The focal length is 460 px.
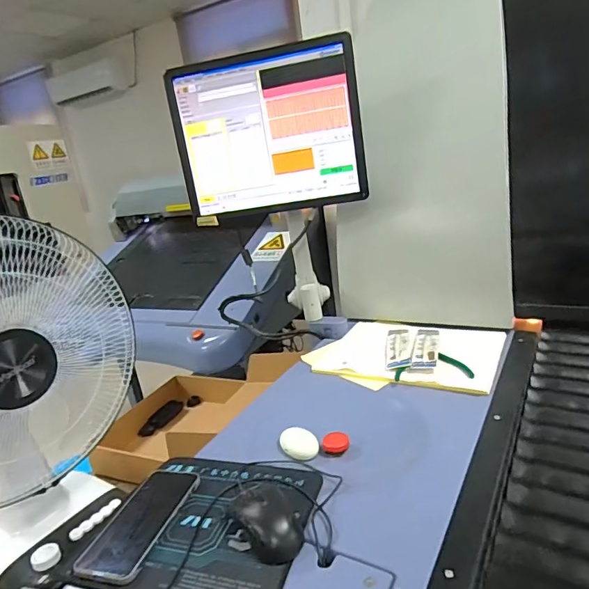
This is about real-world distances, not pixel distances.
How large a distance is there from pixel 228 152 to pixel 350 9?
3.836ft

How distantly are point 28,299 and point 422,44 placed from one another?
1590mm

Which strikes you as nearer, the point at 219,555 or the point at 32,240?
the point at 219,555

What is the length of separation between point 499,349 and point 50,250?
33.78 inches

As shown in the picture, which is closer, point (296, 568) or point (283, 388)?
point (296, 568)

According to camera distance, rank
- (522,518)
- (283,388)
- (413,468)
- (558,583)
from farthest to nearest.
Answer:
(283,388)
(413,468)
(522,518)
(558,583)

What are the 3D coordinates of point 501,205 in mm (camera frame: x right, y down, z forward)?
(397, -170, 877)

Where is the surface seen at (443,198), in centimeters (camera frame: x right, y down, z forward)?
(29.5, -19.2, 90.9)

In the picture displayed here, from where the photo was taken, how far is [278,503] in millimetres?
517

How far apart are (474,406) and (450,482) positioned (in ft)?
0.57

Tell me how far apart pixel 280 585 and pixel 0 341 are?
58.2 cm

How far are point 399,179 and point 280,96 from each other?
0.953ft

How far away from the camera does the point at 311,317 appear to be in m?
1.05

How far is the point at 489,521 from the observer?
489mm

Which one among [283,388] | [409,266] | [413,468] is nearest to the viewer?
[413,468]

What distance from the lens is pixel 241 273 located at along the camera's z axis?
5.726 ft

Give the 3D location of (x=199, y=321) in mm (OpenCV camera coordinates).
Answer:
(-352, 99, 1695)

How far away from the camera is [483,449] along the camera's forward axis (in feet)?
1.95

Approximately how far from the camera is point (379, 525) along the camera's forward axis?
500 mm

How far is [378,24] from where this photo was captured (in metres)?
1.72

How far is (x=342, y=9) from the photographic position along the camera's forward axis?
1.75 meters

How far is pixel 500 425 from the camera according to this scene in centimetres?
64.2
